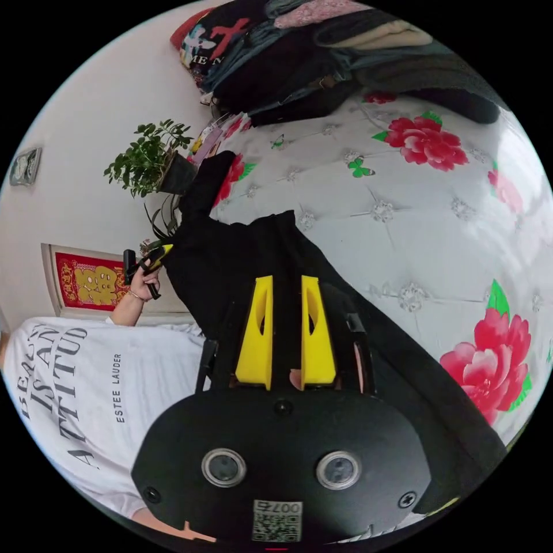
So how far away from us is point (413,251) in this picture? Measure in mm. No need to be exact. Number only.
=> 173
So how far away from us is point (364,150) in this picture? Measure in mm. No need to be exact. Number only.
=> 211
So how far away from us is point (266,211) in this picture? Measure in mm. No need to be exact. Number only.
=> 360
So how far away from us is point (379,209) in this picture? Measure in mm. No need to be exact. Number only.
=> 203
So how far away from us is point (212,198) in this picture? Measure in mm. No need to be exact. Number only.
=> 511
